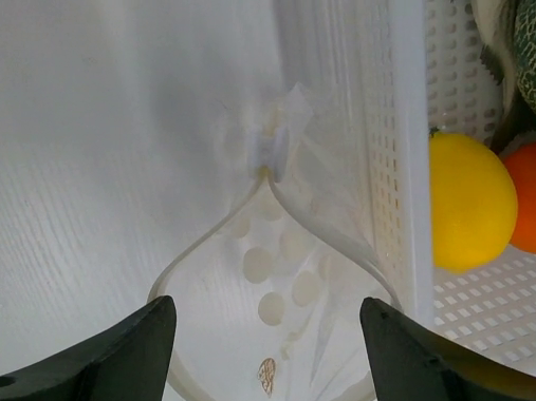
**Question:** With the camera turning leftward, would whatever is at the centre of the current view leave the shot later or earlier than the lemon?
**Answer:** Later

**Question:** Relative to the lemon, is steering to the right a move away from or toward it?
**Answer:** Toward

